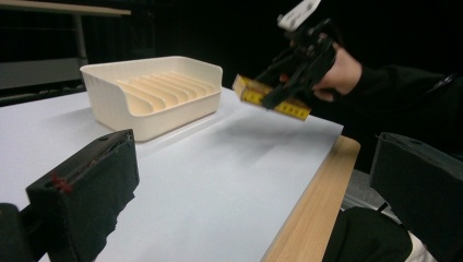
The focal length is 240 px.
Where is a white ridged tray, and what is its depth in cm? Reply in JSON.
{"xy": [153, 94], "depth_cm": 39.0}
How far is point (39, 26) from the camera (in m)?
1.52
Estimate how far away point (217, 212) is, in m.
0.27
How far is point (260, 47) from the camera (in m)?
1.35
